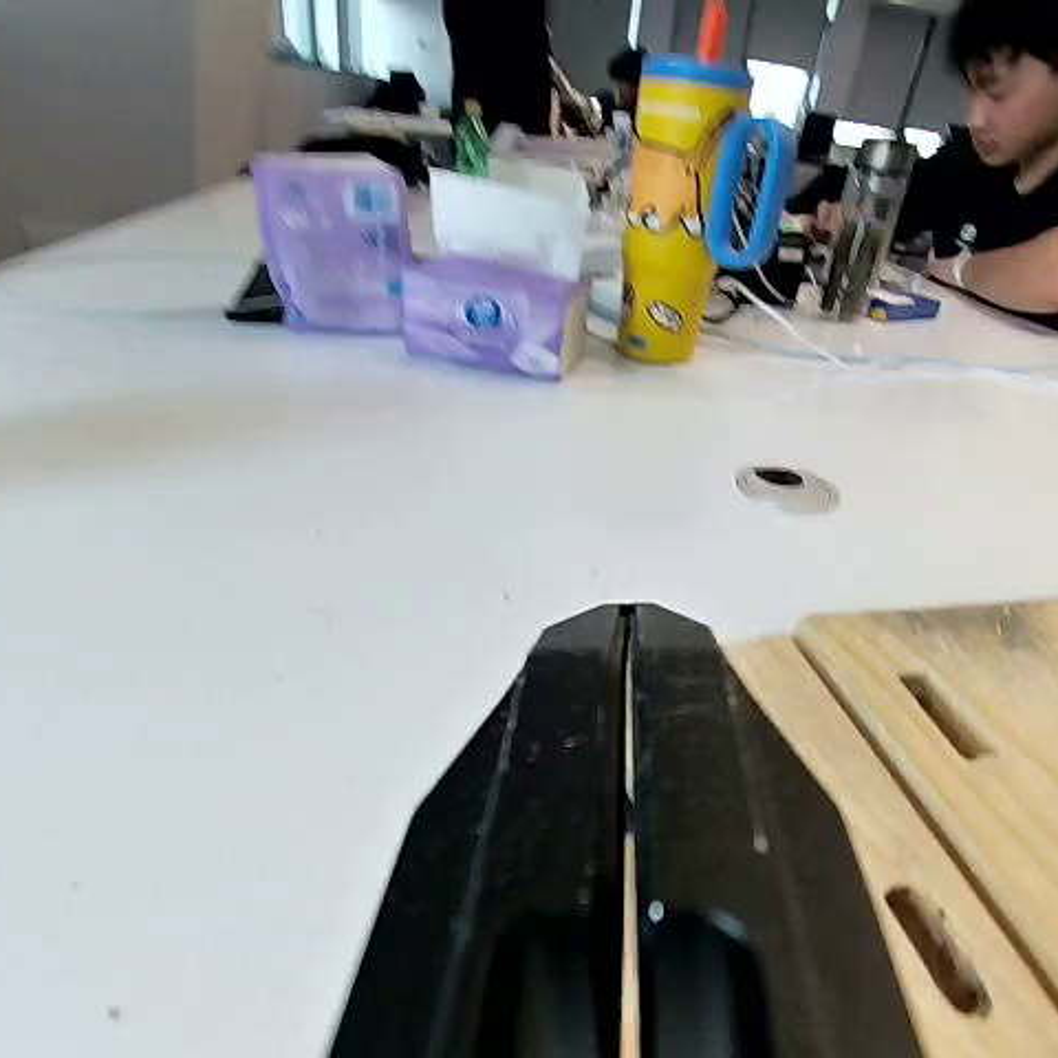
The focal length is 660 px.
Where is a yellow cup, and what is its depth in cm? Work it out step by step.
Location: (697, 126)
Edge pixels: (632, 206), (777, 220)
Size in the image = √((777 - 632)² + (220 - 206)²) = 146 px
Physical size ≈ 10.8 cm
Depth = focal length × physical size / size in the image = 660 × 10.8 / 146 = 48.8 cm
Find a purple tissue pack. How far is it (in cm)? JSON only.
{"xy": [333, 214], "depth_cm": 45.9}
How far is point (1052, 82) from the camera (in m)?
0.88
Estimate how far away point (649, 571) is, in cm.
28.7
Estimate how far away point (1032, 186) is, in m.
0.98
